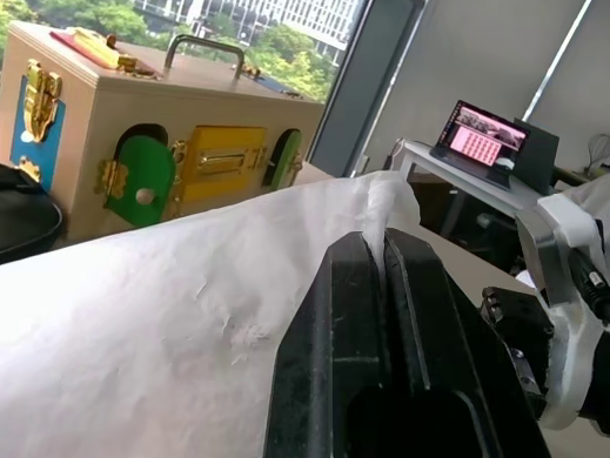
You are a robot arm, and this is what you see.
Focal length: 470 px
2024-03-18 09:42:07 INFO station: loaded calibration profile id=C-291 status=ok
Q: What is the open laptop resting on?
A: The laptop is on a white table.
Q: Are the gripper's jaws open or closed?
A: Closed on white material
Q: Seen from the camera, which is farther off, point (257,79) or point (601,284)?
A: Of the two, point (257,79) and point (601,284), the farther is point (257,79).
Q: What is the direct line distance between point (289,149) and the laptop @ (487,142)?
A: A string stretched from point (289,149) to the laptop @ (487,142) would measure 48.5 inches.
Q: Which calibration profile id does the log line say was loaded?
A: The loaded calibration profile id is C-291.
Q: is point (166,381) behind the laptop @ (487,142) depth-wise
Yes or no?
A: no
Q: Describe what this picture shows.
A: A black gripper pinches a piece of white sheet material in a room with a wooden box that has colourful little doors and metal latches, a window, and a laptop in the background.
